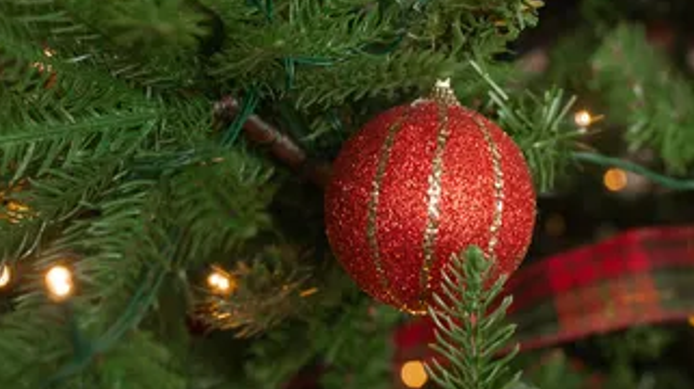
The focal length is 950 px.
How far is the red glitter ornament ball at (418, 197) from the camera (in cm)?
43.8
